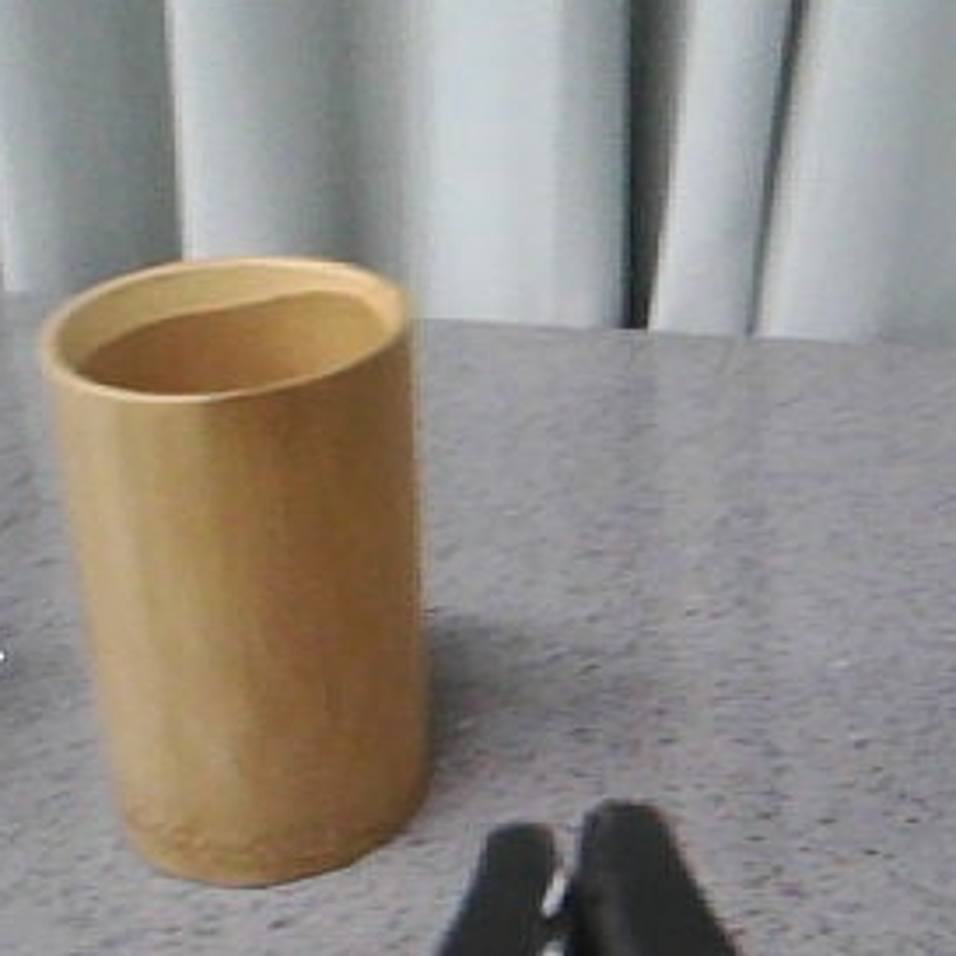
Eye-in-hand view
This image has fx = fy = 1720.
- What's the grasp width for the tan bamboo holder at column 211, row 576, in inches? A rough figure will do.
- 3 inches.
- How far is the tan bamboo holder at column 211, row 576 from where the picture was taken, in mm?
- 364 millimetres.
